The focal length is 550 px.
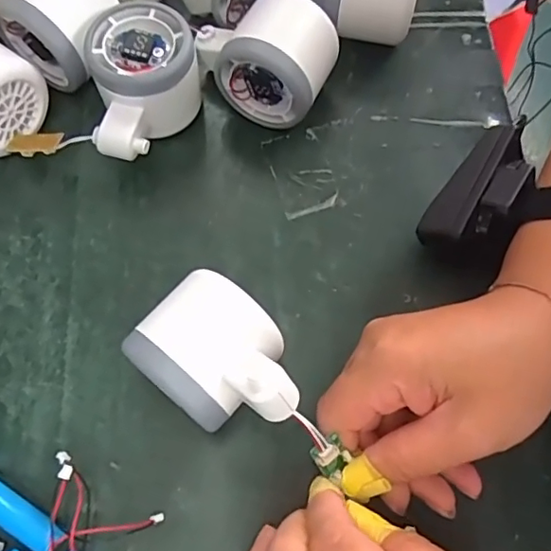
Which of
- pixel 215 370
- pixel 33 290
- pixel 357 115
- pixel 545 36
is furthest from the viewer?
pixel 545 36

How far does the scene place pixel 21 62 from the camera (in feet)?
0.991

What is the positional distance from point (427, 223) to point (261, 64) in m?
0.122

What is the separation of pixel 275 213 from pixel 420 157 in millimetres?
96

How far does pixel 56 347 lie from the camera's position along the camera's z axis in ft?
0.954

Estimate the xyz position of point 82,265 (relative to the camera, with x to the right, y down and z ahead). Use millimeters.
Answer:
(-107, -6, 309)

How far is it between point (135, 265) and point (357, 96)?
6.90 inches

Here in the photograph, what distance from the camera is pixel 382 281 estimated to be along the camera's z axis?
12.09 inches

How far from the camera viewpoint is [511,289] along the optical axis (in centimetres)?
24.7

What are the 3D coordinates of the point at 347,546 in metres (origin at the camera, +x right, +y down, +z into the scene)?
(0.026, 0.097, 0.197)

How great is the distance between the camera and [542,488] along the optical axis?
0.877 feet

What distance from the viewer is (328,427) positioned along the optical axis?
24.8 centimetres

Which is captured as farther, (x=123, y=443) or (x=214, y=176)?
(x=214, y=176)

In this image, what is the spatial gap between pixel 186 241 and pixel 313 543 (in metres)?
0.172

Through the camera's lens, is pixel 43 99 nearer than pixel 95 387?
No

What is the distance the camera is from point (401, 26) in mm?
341

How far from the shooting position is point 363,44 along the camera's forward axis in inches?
14.03

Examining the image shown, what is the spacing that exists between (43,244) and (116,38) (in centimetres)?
12.2

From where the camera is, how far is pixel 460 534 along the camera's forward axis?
25.9 centimetres

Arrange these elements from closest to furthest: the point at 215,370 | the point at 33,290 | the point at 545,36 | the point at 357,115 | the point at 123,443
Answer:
the point at 215,370, the point at 123,443, the point at 33,290, the point at 357,115, the point at 545,36

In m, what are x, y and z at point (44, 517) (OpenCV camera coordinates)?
(-0.105, 0.110, 0.254)

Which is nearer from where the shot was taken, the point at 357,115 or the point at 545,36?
the point at 357,115

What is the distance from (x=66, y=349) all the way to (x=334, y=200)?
17.0 centimetres
